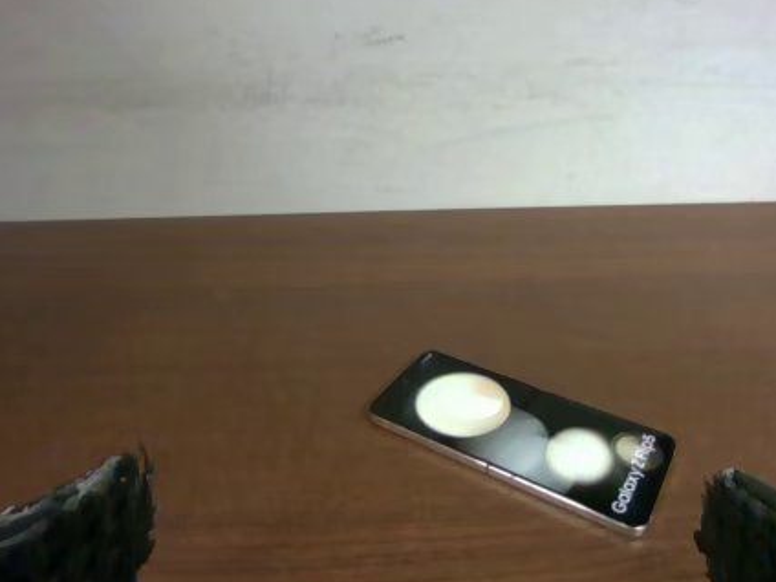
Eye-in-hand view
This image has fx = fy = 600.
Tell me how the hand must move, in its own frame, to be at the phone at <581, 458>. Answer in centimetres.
right: 7.7 / down: 14.9 / forward: 17.5
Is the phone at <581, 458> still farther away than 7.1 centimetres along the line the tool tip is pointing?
yes
